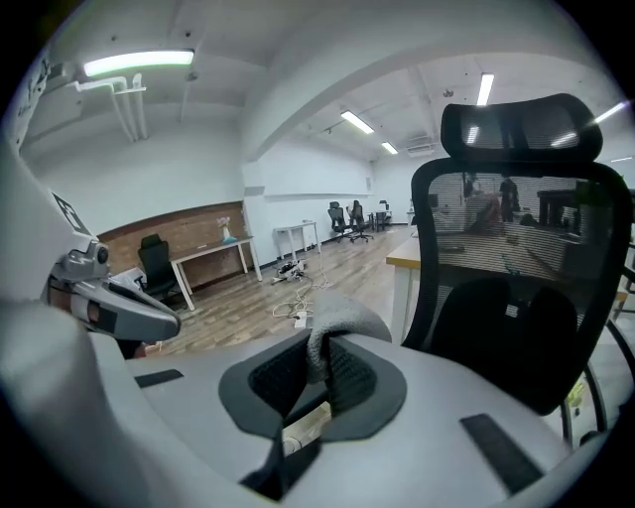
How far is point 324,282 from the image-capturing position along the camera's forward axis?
2023 mm

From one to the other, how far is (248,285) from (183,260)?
1025 mm

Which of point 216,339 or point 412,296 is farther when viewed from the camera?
point 216,339

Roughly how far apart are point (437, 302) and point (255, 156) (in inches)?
118.94

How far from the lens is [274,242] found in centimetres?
310.4

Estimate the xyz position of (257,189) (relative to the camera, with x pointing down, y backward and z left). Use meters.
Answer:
(-1.262, -2.578, 1.188)

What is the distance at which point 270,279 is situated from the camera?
2.371 metres

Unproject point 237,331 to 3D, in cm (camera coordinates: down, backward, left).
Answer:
(72.4, -122.4, 78.2)

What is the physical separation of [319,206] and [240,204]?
2083mm

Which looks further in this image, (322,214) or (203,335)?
(322,214)

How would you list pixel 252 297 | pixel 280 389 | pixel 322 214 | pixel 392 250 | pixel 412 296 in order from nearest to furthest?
pixel 280 389 → pixel 412 296 → pixel 252 297 → pixel 392 250 → pixel 322 214

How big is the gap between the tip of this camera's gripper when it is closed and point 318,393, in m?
0.195

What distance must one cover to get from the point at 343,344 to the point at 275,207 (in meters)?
3.310

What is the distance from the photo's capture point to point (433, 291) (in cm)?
27.6

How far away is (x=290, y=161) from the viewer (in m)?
3.079

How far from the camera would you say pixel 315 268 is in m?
2.587

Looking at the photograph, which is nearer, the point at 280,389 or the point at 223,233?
the point at 280,389

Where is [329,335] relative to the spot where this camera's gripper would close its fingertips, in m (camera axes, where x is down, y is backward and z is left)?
(0.002, 0.011, -0.014)

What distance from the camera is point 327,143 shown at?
3786 mm

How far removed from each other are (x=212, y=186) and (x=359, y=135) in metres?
4.092

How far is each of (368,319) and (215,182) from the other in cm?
303.4

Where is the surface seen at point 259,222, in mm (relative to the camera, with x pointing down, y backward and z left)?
(-651, -2814, 1206)

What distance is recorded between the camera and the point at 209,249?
1.723m

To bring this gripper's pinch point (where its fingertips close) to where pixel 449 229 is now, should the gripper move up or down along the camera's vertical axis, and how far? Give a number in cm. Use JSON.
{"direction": "up", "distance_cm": 10.7}

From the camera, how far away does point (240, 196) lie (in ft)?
8.198

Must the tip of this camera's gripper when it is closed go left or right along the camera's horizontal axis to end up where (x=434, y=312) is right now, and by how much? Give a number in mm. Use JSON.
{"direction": "right", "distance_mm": 257}

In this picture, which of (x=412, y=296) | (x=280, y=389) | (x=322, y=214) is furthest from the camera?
(x=322, y=214)
